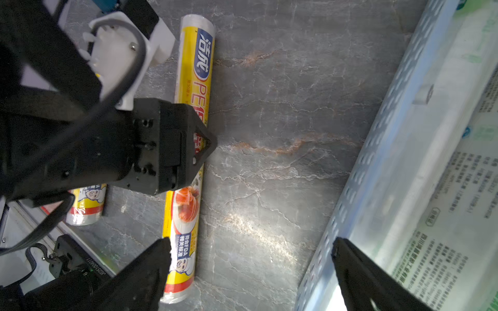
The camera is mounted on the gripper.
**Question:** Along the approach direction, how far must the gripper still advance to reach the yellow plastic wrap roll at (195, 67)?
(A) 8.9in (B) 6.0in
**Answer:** (B)

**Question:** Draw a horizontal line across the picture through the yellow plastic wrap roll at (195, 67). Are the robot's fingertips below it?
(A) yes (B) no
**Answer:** (A)

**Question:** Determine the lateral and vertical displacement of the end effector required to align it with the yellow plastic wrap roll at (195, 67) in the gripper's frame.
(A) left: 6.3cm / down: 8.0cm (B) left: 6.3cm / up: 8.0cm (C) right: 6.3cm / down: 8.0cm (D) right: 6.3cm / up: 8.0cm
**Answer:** (B)

